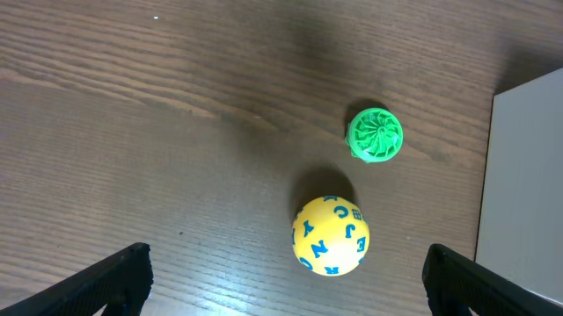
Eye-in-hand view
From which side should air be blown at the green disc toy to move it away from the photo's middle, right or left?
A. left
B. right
A

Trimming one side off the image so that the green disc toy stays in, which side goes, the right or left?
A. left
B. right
A

